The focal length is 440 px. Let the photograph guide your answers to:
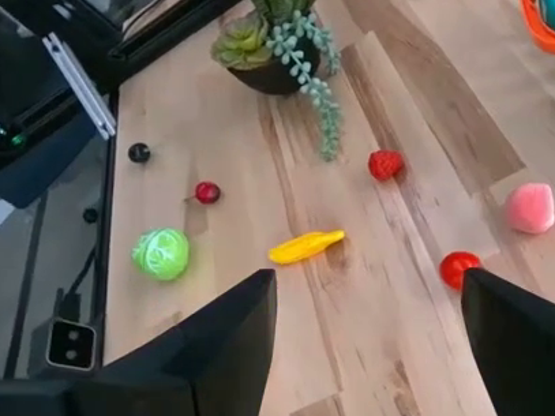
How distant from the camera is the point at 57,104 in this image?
0.745m

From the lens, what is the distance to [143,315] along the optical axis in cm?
43.1

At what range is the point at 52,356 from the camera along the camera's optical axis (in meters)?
0.395

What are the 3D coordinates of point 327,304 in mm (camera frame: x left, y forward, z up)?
(-38, 326, -72)

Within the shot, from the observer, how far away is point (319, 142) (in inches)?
16.15

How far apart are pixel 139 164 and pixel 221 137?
124 millimetres

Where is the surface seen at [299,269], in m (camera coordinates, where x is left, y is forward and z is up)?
(-0.018, 0.355, -0.049)

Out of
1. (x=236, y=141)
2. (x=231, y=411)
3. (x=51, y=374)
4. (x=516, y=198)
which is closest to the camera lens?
(x=231, y=411)

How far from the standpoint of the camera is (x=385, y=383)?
0.277 meters

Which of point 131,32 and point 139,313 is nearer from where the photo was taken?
point 139,313

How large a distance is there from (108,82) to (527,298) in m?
0.706

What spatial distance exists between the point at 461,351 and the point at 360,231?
0.117 metres

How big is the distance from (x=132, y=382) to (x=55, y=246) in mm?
2447

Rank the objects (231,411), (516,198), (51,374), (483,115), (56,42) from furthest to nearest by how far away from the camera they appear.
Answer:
(56,42) → (51,374) → (483,115) → (516,198) → (231,411)

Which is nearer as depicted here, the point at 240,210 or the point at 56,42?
the point at 240,210

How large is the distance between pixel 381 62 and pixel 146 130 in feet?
1.047

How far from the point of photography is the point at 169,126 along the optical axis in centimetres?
56.4

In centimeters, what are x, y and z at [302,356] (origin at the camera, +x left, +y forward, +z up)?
(-1.8, 31.9, -10.7)

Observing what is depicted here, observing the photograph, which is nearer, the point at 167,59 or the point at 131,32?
the point at 167,59

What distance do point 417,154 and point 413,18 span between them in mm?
163

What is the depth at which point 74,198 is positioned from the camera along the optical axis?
2.372 meters

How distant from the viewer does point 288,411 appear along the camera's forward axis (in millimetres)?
305

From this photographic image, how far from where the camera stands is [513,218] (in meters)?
0.262
